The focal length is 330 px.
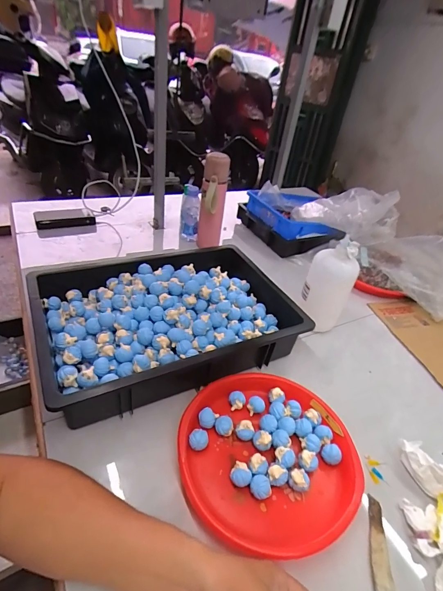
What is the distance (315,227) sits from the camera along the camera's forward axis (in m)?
0.941

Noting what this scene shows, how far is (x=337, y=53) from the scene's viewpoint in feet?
6.922

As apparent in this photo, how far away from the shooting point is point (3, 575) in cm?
77.9

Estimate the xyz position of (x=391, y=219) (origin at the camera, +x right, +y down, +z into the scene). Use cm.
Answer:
(53.8, -24.2, 103.6)

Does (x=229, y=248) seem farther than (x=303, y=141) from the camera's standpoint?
No

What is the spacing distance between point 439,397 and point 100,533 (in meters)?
0.596

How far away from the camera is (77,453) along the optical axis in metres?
0.473

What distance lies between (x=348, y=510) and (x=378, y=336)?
42.6 centimetres

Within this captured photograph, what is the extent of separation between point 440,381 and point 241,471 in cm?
45.9

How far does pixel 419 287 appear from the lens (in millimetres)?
794

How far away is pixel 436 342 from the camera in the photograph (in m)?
0.742

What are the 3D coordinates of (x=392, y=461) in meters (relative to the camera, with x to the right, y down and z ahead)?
(0.261, 0.253, 0.500)

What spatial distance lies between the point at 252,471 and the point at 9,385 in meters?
1.088

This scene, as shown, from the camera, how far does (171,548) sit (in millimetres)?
319

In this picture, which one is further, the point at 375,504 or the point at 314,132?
the point at 314,132

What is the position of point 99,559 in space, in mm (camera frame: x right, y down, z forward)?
(-120, 259, 322)

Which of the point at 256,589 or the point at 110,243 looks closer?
the point at 256,589

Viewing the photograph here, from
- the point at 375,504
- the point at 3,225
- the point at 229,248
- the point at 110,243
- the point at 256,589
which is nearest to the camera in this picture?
the point at 256,589

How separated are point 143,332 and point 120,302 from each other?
0.083m

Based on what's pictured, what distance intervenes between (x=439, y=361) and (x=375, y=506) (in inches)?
15.02

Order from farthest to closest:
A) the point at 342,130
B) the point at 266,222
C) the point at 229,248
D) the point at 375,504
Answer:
the point at 342,130 > the point at 266,222 > the point at 229,248 > the point at 375,504

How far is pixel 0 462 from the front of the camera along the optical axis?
360mm

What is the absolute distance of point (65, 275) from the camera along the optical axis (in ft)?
2.025
